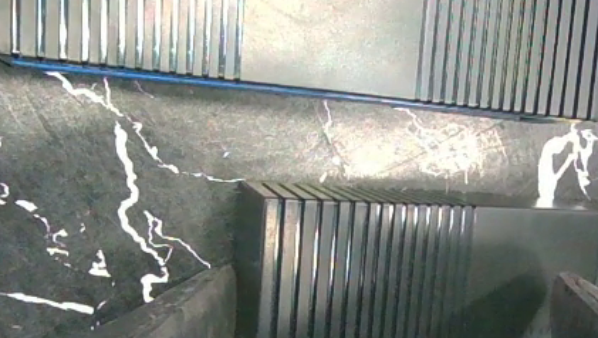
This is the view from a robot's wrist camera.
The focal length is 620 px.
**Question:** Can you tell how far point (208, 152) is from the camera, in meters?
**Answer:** 0.152m or so.

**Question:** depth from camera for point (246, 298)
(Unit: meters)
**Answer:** Close to 0.140m.

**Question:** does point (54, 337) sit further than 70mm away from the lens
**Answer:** Yes.

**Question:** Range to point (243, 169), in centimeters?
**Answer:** Maybe 15.4cm.

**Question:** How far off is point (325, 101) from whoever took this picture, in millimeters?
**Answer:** About 157mm.

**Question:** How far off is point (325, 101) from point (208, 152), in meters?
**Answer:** Approximately 0.031m.

